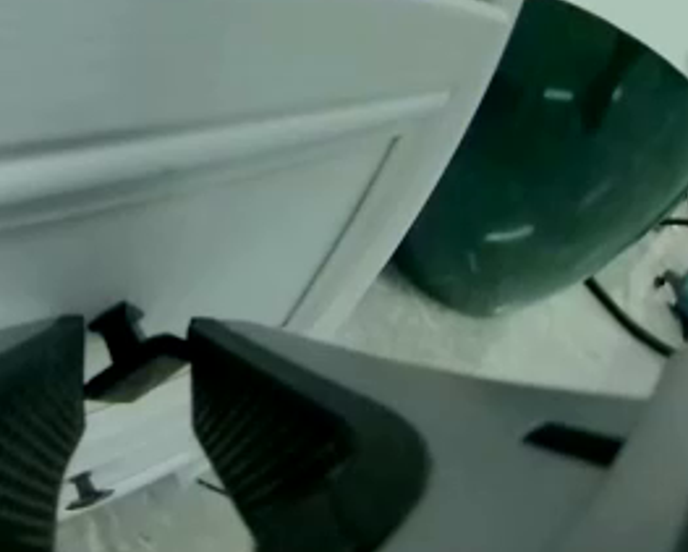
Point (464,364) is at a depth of 97.9 centimeters.
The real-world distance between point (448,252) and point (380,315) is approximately 19.4 centimeters.
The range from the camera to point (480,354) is 101.9 centimeters.
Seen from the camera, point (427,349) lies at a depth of 95.9 centimeters.
